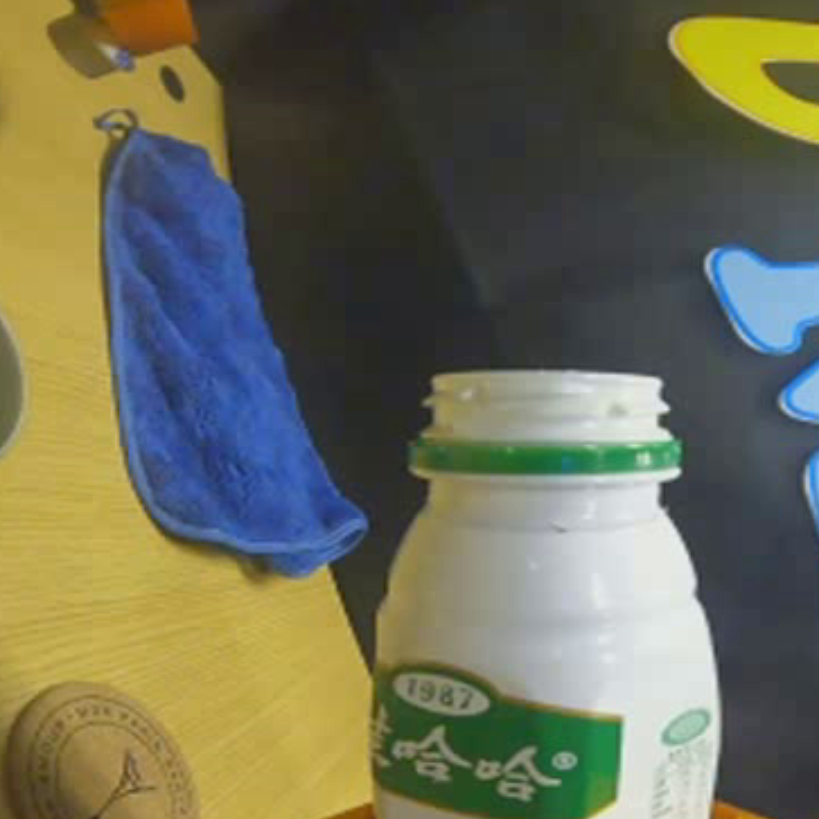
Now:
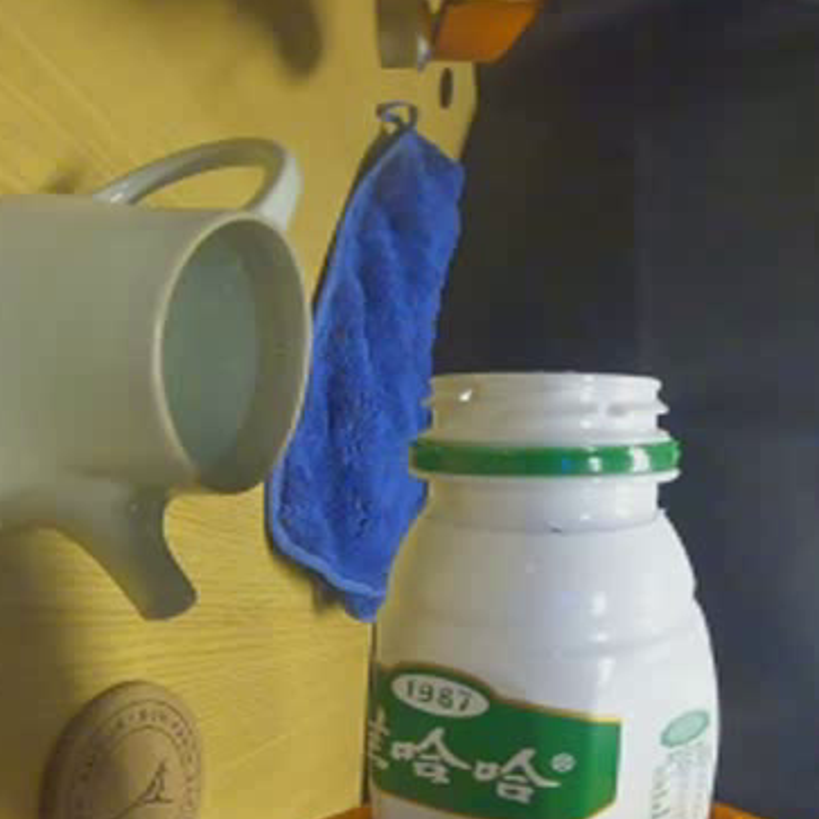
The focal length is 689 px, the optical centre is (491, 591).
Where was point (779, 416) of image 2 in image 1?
[628, 276]
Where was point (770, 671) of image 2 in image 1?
[722, 510]
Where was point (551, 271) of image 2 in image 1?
[352, 214]
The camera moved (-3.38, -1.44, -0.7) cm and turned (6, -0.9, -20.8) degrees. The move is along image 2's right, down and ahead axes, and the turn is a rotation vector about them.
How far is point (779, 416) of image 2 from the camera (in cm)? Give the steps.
In image 1: (628, 276)
Lens distortion: too large to triangulate
Depth by eye ≈ 49.6 cm
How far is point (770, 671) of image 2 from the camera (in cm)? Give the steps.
In image 1: (722, 510)
Lens distortion: too large to triangulate
Depth by eye ≈ 50.0 cm
